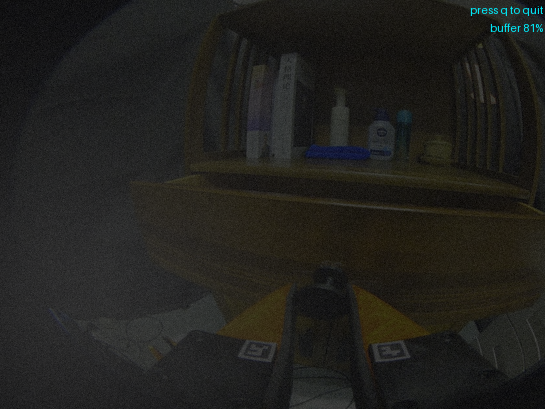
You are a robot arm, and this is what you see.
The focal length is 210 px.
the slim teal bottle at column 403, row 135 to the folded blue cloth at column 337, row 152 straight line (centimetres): 18
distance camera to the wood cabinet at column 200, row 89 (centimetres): 33
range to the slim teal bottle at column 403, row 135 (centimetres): 41
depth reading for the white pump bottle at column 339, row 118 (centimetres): 46
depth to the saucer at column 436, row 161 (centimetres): 38
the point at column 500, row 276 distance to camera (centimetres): 10
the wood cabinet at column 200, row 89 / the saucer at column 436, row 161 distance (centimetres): 54
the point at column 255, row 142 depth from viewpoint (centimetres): 45
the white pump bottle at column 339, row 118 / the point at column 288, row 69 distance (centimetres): 18
